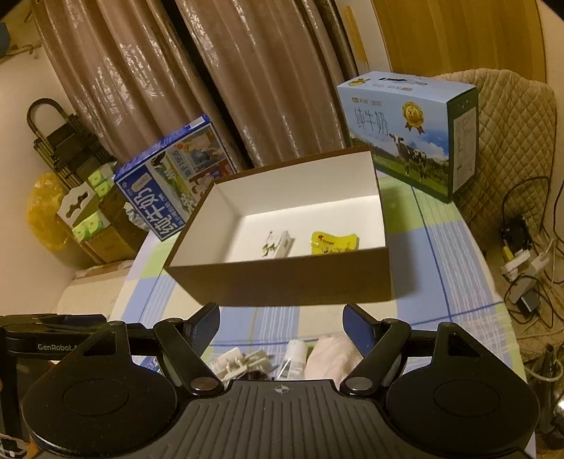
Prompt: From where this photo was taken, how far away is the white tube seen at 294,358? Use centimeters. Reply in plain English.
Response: From the lens, the white tube seen at 294,358 is about 32.6 cm away.

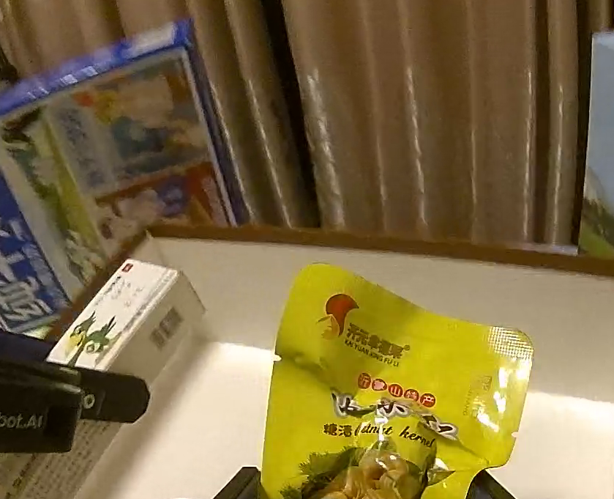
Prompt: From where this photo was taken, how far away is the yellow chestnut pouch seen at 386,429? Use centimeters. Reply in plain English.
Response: From the lens, the yellow chestnut pouch seen at 386,429 is about 13.6 cm away.

